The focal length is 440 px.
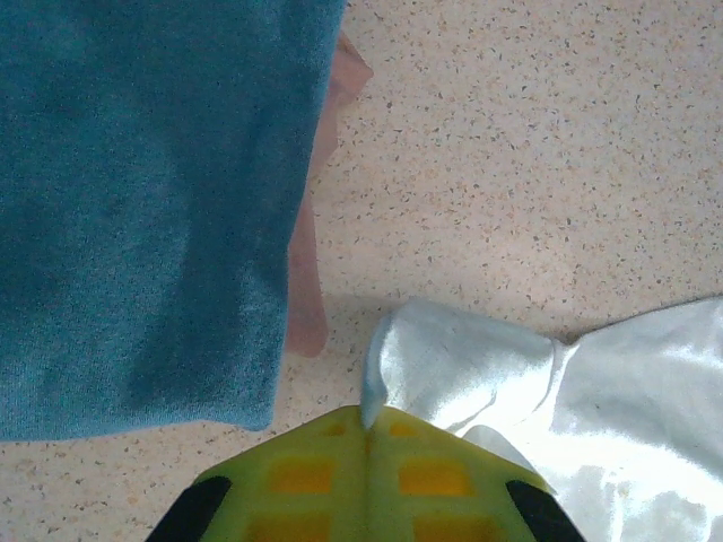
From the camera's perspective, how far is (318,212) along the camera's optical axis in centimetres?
25.6

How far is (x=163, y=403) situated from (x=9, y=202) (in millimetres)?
73

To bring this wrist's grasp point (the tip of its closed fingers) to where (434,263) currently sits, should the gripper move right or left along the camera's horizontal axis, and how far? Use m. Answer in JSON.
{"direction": "right", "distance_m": 0.043}

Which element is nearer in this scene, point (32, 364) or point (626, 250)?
point (32, 364)

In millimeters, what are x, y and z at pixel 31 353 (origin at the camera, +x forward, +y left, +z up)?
(125, 95, -24)

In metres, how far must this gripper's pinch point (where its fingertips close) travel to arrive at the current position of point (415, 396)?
0.154

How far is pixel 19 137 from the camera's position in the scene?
0.121 m

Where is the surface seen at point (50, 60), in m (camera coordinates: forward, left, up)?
(0.122, 0.087, 0.059)

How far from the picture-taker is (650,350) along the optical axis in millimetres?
293

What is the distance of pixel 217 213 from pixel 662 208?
0.302 m

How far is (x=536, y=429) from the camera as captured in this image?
0.271 m

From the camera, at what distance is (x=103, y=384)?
13.3cm

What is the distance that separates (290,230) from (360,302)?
0.379 ft

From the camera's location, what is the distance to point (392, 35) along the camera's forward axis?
269 millimetres

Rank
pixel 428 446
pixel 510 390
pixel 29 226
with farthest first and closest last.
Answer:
pixel 510 390 → pixel 29 226 → pixel 428 446

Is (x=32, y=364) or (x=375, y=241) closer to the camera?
(x=32, y=364)

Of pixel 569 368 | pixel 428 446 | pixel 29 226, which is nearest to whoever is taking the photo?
pixel 428 446

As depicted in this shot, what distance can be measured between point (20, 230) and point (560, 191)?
283 mm

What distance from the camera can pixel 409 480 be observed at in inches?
2.63

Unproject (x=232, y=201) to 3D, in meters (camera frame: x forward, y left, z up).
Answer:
(0.142, 0.042, 0.022)

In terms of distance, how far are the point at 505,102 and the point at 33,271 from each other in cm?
26.7

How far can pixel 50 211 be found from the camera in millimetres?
124

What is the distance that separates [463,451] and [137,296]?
0.108m

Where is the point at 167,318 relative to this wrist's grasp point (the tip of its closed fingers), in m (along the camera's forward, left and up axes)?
(0.044, 0.062, 0.019)

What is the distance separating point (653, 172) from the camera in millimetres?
301

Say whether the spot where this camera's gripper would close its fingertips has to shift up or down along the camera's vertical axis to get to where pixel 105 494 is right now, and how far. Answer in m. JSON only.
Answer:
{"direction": "down", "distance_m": 0.084}

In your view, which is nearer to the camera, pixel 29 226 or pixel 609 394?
pixel 29 226
